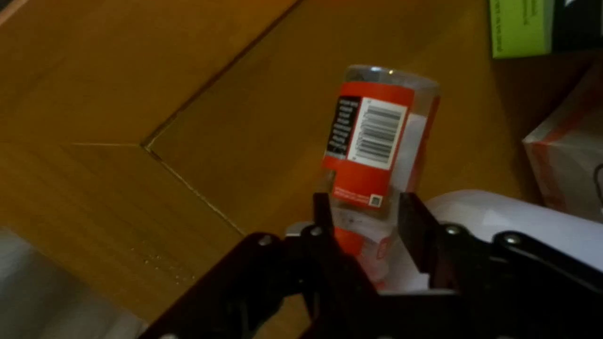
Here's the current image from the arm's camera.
Query: Of the two, the paper bag seen at (565, 155) and the surface at (25, 173), which is closest to the camera?
Result: surface at (25, 173)
Query: Depth order question: does the surface at (432, 221) come after the surface at (300, 105) going away from the camera?
Result: No
Query: dist the white plastic bag seen at (490, 216) to the paper bag seen at (565, 155), in metres? No need to be exact. Leave out the unit.
Result: 0.07
Query: How far is the bottle seen at (370, 141) from the surface at (300, 105), in metres? No need to be exact. Leave out the unit.
Result: 0.06
Query: What's the camera depth reading for the bottle seen at (370, 141), in metres? No need to be exact. Leave out the unit.
Result: 0.16
Query: 0.087m — is the white plastic bag seen at (490, 216) closer than that to the camera?
Result: No
Query: nearer the camera? the surface at (527, 172) or the surface at (245, 40)
Result: surface at (245, 40)
Query: Does the surface at (288, 307) or the surface at (390, 112) sit farther from the camera?
Result: surface at (288, 307)
